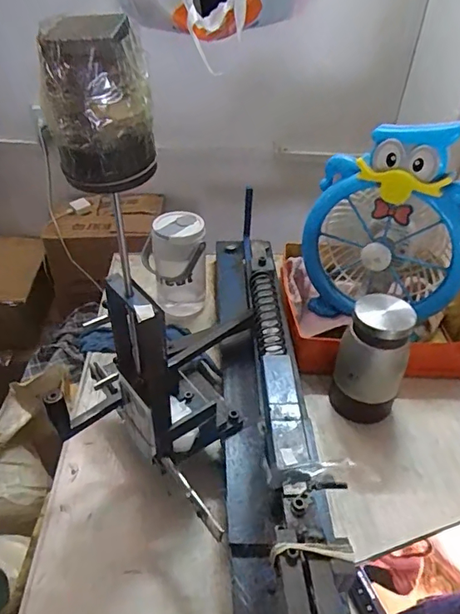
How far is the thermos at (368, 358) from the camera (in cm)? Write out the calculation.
Edge pixels: (388, 294), (356, 423)
Actual span across the view ~ 16.0 cm
Apparent span = sqrt((388 - 356)**2 + (423 - 294)**2) = 133 px
Focal length ~ 470 px
Distance from the camera = focal length * actual span / apparent span = 470 * 16.0 / 133 = 56.5 cm
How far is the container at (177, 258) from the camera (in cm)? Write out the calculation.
Edge pixels: (176, 211), (175, 319)
Actual span across the view ~ 16.8 cm
Apparent span = sqrt((176 - 175)**2 + (319 - 211)**2) = 108 px
Distance from the camera = focal length * actual span / apparent span = 470 * 16.8 / 108 = 73.1 cm
